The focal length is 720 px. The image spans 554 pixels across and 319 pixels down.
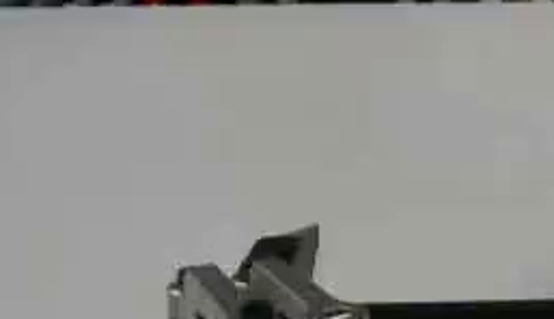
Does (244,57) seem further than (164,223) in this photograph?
Yes

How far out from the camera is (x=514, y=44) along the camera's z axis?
0.533 metres

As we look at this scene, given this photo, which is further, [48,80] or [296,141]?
[48,80]

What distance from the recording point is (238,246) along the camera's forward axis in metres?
0.382

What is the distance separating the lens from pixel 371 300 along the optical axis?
0.335 metres

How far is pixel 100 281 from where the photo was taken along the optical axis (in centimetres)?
37.6

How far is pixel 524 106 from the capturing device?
0.457m

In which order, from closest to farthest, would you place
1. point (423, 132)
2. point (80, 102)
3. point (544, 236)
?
point (544, 236), point (423, 132), point (80, 102)

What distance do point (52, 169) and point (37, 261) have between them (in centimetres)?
8.5

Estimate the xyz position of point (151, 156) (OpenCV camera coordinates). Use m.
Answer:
(-0.072, -0.003, 0.465)

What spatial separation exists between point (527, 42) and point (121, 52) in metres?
0.319

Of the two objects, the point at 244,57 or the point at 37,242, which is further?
the point at 244,57

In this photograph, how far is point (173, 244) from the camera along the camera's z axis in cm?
39.2

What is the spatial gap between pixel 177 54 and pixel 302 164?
7.56 inches

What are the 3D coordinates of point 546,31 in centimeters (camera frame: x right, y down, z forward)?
(21.8, -10.4, 54.9)

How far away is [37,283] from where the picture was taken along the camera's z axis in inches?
15.05

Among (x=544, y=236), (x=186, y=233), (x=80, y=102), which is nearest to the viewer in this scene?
(x=544, y=236)

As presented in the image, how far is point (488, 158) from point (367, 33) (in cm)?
20.4

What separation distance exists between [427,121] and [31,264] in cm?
23.5

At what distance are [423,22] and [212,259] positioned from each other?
1.004 feet

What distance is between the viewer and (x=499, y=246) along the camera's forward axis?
1.149 ft

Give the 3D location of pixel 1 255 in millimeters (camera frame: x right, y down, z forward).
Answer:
(-133, 46, 404)

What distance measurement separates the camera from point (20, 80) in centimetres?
57.4
